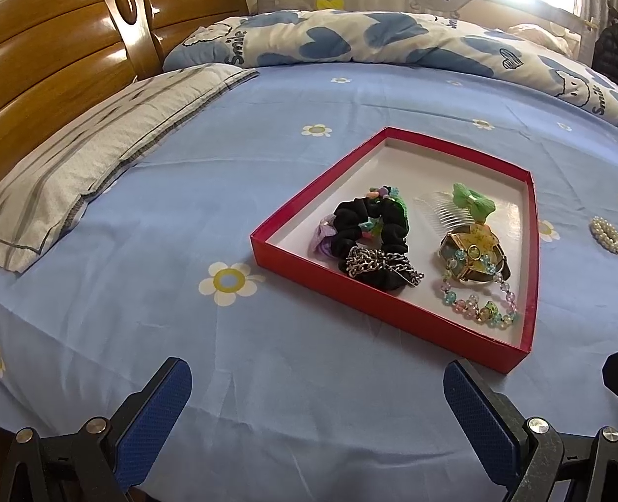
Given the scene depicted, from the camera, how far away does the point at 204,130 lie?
0.48 meters

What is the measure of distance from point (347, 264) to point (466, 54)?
0.90 m

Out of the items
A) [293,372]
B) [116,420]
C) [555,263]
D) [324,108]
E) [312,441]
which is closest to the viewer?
[116,420]

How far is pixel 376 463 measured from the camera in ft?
0.43

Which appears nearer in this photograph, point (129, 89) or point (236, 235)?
point (236, 235)

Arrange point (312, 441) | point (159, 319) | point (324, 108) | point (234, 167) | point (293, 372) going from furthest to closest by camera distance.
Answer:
point (324, 108) > point (234, 167) > point (159, 319) > point (293, 372) > point (312, 441)

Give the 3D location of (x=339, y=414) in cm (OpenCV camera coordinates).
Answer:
(1.7, 9.2, 15.4)

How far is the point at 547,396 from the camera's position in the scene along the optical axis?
0.14 m

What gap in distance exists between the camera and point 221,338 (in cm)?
19.4

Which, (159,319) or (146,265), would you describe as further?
(146,265)

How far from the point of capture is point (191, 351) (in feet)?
0.61

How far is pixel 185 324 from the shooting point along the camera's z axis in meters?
0.20

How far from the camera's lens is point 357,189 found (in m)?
0.32

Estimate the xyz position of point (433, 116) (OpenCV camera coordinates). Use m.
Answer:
(0.224, -0.252, 0.486)

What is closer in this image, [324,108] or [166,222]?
[166,222]

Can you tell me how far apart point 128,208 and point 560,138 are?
811 millimetres

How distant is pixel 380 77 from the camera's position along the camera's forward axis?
2.210ft

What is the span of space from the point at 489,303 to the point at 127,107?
0.68m

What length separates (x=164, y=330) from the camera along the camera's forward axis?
0.654 ft

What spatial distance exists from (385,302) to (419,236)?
10.6 centimetres

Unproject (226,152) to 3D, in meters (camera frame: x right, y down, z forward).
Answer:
(-0.117, -0.142, 0.408)

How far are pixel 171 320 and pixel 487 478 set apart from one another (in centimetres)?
23.5

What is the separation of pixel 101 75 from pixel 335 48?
0.71 m
